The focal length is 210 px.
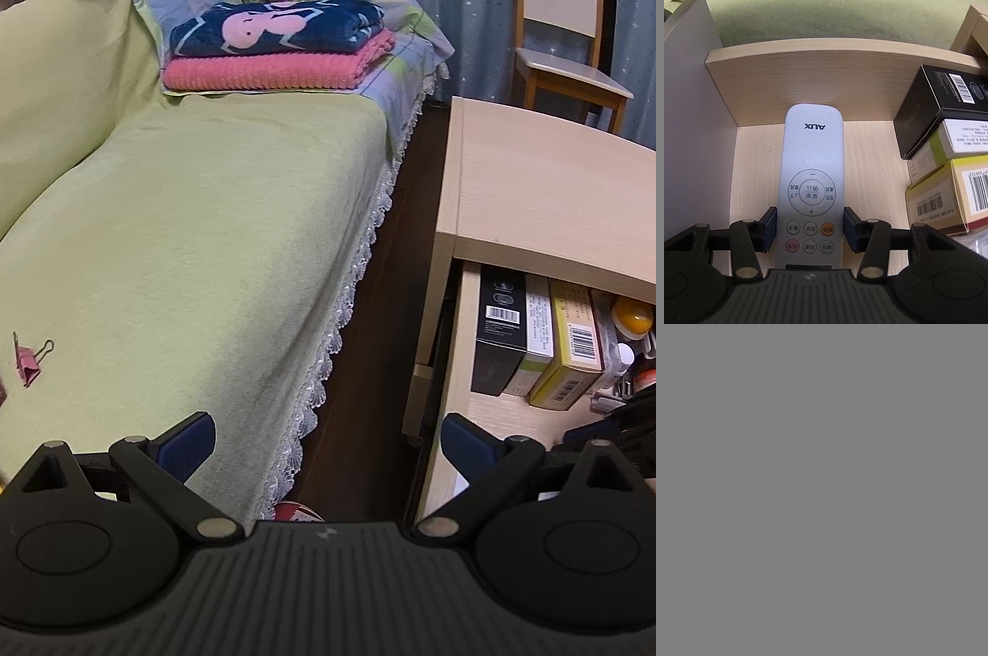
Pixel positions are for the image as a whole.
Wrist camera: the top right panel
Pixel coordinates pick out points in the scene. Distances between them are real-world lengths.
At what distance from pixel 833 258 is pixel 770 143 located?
0.109m

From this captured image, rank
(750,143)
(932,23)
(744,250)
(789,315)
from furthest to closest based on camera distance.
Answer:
(932,23), (750,143), (744,250), (789,315)

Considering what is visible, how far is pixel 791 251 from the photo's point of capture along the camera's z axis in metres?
0.117

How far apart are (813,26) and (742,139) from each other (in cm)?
17.2

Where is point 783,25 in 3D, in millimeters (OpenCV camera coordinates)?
(-53, -176, 232)

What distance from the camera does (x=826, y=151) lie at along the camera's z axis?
0.138 m

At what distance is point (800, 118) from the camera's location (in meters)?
0.146

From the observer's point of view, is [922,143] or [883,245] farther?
[922,143]

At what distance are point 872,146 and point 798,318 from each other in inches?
6.03

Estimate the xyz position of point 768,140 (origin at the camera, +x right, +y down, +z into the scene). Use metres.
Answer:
(-0.049, -0.019, 0.180)

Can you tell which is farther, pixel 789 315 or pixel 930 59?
pixel 930 59

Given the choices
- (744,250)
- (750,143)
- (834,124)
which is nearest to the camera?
(744,250)

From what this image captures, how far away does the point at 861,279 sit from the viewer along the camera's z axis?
56 mm

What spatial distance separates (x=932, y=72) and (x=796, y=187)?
0.116 meters

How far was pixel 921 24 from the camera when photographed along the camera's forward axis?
9.64 inches

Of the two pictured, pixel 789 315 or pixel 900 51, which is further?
pixel 900 51

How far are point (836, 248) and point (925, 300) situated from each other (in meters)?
0.081

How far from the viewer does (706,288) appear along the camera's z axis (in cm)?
4.3

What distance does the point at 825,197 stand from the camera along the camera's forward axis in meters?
0.129

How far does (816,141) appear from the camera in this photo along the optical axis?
0.140 meters

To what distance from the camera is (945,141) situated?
0.112 metres

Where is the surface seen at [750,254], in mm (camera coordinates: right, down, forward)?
(-26, 32, 66)

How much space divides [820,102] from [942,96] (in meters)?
0.087
